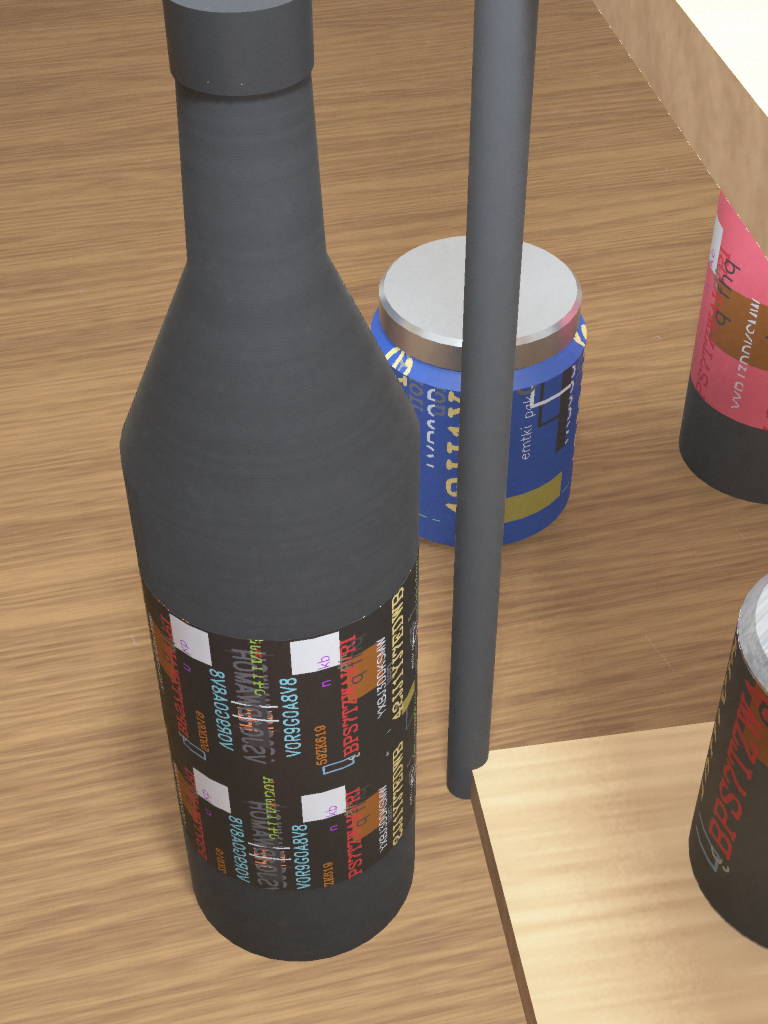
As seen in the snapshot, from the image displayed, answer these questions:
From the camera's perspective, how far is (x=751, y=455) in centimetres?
60.5

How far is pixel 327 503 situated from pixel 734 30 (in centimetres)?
15.8

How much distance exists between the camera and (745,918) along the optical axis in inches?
17.05

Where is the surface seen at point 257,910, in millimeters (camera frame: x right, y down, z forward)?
(-39, 123, 440)

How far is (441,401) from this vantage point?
1.788 feet

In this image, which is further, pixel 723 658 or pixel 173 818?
pixel 723 658

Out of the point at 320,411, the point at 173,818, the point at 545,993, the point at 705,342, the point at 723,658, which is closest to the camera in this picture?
the point at 320,411

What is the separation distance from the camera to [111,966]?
0.46 metres

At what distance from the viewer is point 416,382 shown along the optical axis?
1.789 ft

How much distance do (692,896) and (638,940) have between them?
2.5cm

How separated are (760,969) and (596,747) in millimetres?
95

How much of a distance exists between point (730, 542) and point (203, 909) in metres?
0.27

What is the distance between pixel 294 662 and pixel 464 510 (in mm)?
80

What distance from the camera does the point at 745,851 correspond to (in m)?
0.42

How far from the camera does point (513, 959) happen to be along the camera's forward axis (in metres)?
0.45

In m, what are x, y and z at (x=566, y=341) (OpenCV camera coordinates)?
(0.070, -0.065, 0.547)

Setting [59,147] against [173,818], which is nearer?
[173,818]

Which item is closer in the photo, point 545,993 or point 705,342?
point 545,993

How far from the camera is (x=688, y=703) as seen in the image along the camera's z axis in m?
0.54

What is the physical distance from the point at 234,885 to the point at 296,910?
0.81 inches

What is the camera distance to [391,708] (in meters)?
0.40

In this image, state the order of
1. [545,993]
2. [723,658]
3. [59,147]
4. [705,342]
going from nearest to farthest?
1. [545,993]
2. [723,658]
3. [705,342]
4. [59,147]

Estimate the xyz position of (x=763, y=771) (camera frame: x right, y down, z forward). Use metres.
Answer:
(0.105, 0.072, 0.394)
